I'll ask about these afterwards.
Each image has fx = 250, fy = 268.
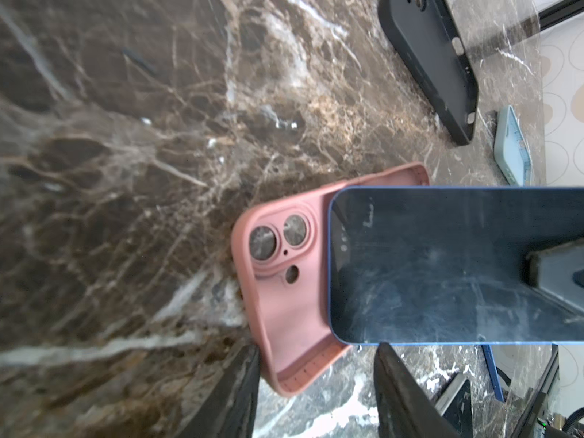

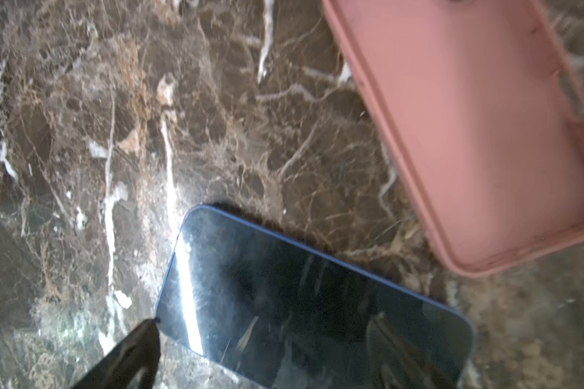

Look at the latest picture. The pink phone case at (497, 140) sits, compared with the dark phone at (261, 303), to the right in the photo.
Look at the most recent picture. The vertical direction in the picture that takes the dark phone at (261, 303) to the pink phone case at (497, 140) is up.
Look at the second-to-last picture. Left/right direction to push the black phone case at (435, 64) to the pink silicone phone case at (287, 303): left.
